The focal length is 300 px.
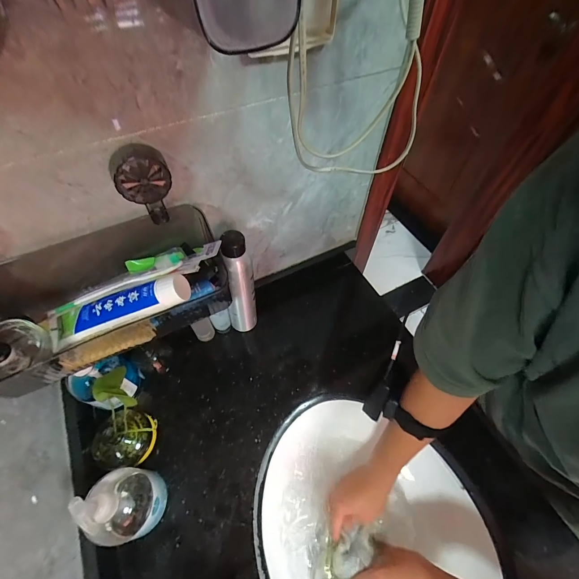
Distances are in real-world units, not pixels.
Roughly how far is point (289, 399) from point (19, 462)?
366 millimetres

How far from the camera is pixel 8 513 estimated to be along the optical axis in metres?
0.31

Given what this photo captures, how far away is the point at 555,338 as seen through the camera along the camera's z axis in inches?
10.02

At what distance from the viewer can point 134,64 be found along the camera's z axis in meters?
0.27

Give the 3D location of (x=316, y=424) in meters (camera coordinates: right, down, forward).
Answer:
(0.053, 0.264, 0.589)

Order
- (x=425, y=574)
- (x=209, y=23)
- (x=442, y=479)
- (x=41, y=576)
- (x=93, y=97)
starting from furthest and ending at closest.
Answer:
(x=442, y=479) → (x=425, y=574) → (x=41, y=576) → (x=93, y=97) → (x=209, y=23)

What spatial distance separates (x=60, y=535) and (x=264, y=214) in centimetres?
48.5

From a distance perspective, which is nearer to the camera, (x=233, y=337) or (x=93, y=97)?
(x=93, y=97)

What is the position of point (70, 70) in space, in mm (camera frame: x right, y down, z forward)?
(-179, -179, 247)

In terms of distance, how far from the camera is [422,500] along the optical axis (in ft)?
1.75

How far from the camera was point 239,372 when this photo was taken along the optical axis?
560mm

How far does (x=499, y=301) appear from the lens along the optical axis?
265 mm

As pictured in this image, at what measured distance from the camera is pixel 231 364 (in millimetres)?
571

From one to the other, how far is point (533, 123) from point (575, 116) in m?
0.15

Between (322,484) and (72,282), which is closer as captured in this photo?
(72,282)

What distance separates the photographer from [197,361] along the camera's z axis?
0.57m

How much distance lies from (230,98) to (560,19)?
1.45m

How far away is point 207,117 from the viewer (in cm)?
32.7

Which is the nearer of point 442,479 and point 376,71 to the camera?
point 376,71

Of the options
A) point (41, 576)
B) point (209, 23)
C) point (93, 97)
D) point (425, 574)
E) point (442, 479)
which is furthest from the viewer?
point (442, 479)

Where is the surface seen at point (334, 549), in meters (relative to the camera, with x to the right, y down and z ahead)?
(0.074, 0.433, 0.502)

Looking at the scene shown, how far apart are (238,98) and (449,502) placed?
2.252ft

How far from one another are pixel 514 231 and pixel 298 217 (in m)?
0.34
